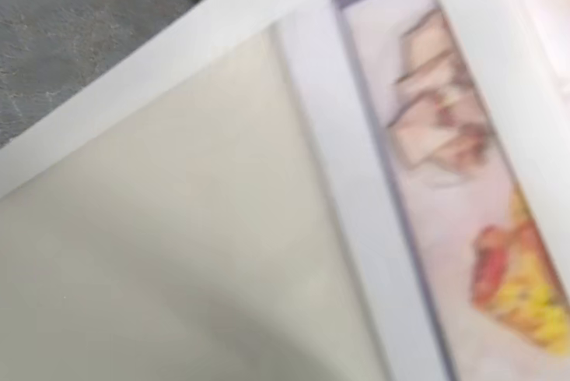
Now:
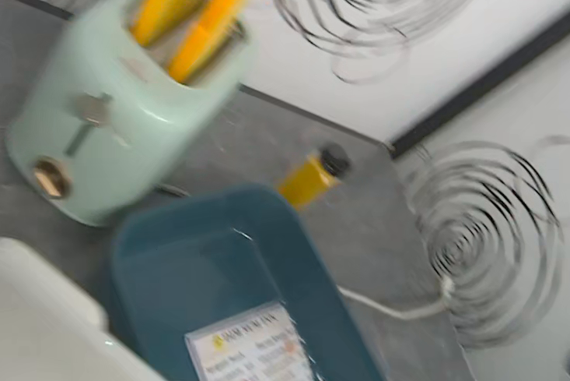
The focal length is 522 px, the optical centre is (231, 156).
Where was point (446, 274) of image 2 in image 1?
out of view
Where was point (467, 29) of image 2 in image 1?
out of view
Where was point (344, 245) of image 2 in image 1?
hidden
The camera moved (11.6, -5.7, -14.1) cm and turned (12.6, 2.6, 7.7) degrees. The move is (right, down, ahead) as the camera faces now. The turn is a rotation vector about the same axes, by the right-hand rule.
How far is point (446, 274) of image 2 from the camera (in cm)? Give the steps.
In image 1: out of view, so can't triangulate
Depth by eye ≈ 86.7 cm
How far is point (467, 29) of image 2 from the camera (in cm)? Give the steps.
In image 1: out of view, so can't triangulate
Depth by eye ≈ 79.6 cm
